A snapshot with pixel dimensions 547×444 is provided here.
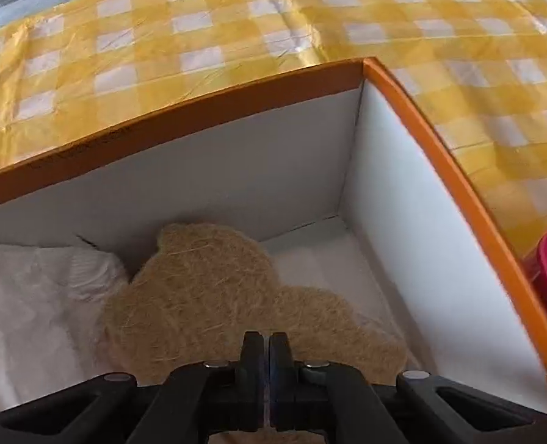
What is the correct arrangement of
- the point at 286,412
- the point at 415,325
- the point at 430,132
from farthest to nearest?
the point at 415,325 > the point at 430,132 > the point at 286,412

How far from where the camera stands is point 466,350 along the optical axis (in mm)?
156

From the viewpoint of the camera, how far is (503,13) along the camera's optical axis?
0.347m

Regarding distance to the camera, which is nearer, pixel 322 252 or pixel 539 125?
pixel 322 252

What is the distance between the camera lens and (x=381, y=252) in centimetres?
21.6

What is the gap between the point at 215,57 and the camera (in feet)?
1.016

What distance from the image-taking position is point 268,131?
16.8cm

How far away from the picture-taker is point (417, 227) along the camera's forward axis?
17.0cm

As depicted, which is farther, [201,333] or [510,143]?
[510,143]

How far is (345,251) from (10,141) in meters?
0.238

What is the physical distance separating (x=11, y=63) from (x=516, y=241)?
0.397m

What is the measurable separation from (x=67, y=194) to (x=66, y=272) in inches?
1.22

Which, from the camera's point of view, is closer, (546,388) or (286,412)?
(286,412)

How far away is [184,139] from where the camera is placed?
15.5 centimetres

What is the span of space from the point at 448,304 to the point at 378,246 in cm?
6.0

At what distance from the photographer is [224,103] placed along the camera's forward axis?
0.148 metres

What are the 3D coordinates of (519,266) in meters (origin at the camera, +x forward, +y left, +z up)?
(0.113, -0.068, -0.012)

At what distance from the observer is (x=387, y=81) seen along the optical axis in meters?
0.147

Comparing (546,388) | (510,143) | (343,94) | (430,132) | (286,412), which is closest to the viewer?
(286,412)

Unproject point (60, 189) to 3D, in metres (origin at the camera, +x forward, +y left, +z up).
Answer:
(0.150, 0.076, 0.012)

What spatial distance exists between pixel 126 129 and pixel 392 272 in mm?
137

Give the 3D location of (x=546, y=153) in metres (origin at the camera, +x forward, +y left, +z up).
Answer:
(0.270, -0.187, 0.048)

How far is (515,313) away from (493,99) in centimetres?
22.7
